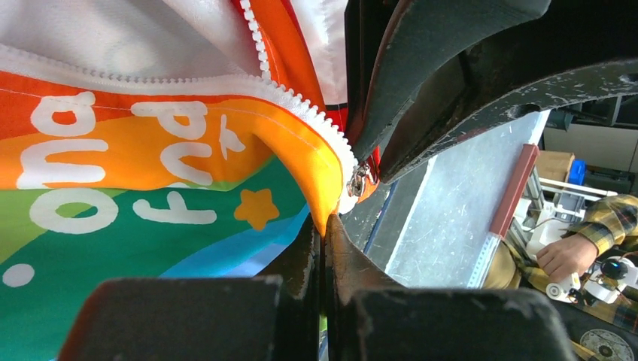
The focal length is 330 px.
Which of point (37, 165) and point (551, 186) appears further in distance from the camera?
point (551, 186)

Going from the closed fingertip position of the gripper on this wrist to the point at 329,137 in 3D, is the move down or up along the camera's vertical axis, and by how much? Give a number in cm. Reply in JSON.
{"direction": "up", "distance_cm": 3.5}

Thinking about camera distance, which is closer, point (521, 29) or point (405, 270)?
point (521, 29)

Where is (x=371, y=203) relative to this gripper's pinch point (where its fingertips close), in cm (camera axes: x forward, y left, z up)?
(18.8, -4.8, -0.4)

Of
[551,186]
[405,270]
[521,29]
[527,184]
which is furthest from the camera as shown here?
[551,186]

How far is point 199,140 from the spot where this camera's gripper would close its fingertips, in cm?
7.1

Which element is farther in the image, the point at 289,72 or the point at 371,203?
the point at 371,203

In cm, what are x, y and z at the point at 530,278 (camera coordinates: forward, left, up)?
(102.4, -65.7, -31.2)

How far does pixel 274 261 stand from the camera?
91 mm

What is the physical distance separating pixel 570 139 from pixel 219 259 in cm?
448.5

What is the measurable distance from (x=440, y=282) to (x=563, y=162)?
3438mm

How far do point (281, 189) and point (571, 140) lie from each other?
446.4 centimetres

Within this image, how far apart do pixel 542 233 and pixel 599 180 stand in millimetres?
3592

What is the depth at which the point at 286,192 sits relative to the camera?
0.536 ft

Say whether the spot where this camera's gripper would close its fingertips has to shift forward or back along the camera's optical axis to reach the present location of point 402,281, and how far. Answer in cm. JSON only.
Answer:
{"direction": "forward", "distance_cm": 28.2}

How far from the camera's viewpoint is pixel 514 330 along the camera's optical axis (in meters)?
0.030

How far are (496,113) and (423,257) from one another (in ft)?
1.259

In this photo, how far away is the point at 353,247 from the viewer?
10.4 cm

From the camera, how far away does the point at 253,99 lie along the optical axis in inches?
4.61

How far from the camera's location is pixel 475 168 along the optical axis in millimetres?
521

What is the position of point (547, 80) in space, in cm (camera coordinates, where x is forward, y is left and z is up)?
(8.5, -5.9, 2.7)

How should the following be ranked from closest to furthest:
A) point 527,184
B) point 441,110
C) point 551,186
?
1. point 441,110
2. point 527,184
3. point 551,186

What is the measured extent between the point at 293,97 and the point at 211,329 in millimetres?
94

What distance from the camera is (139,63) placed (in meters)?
0.142

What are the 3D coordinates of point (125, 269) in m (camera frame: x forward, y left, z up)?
(0.127, 0.079, -0.035)

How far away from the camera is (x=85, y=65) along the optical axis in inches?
4.98

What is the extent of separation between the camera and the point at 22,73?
10.7 cm
